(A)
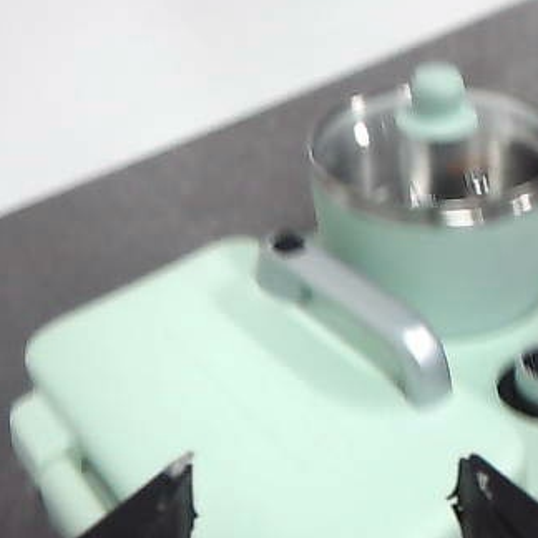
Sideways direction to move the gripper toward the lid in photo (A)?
Right
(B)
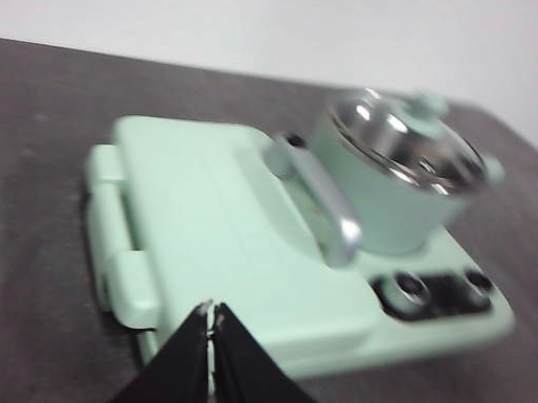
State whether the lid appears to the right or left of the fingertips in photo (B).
Right
